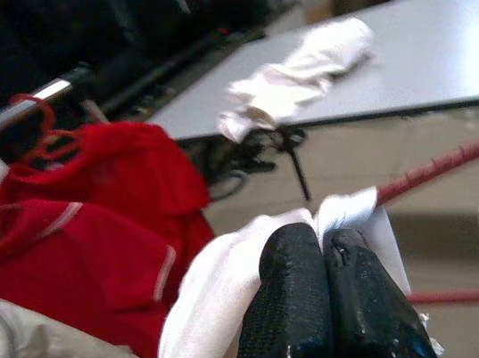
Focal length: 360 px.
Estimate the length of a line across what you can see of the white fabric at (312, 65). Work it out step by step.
Actual span ~ 35.9 cm
Edge pixels: (219, 128), (369, 28)
Span in pixels = sqrt((369 - 219)**2 + (128 - 28)**2) = 180 px
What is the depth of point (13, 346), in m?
0.476
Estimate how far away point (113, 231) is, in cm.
59.2
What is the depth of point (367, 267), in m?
0.071
